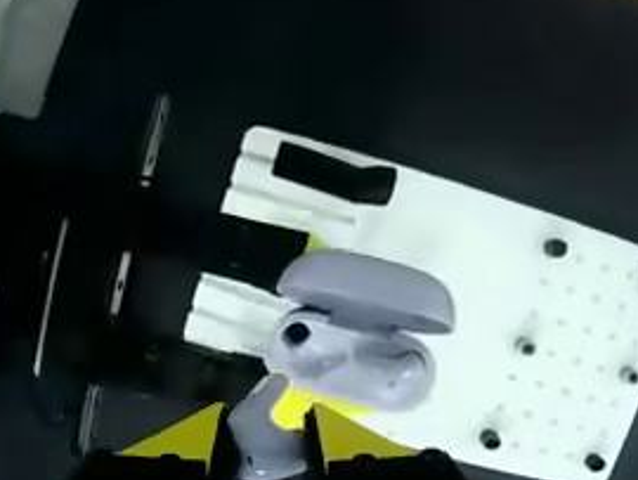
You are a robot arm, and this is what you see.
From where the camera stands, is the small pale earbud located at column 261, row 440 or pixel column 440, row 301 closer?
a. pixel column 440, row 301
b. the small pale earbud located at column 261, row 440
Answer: b
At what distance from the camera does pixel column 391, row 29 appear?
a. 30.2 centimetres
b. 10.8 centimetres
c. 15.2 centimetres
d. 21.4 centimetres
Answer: a
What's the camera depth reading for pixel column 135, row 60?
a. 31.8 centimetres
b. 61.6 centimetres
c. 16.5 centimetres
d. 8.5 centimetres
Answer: a
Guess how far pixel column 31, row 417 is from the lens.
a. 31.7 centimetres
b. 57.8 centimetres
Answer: a
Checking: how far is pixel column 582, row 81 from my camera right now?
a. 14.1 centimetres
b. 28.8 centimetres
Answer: b
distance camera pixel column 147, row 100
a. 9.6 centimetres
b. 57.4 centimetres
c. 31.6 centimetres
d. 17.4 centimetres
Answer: c
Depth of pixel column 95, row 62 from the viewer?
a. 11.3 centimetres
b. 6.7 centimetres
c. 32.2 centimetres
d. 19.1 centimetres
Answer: c
